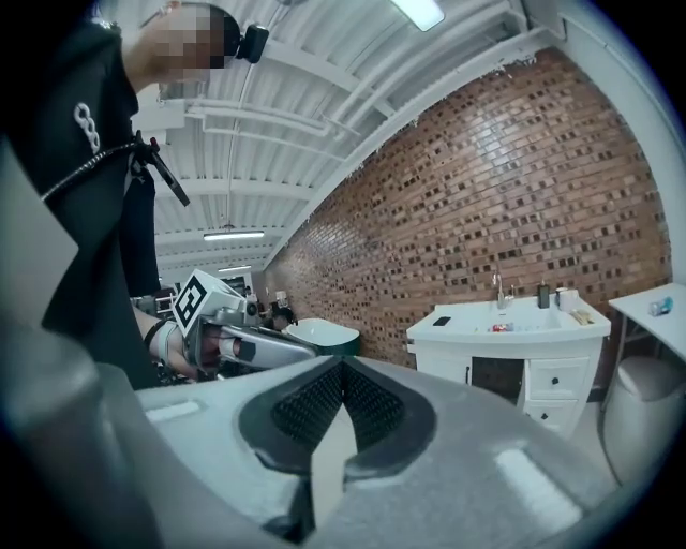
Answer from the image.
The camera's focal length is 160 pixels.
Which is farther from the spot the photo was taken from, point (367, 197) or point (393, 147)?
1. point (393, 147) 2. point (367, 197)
2.
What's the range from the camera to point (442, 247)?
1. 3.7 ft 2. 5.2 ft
1.
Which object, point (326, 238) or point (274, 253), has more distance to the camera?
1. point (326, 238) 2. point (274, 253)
2.
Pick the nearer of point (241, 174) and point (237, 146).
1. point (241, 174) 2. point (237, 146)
2.
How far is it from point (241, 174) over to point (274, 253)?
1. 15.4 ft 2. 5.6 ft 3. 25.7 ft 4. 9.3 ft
4.
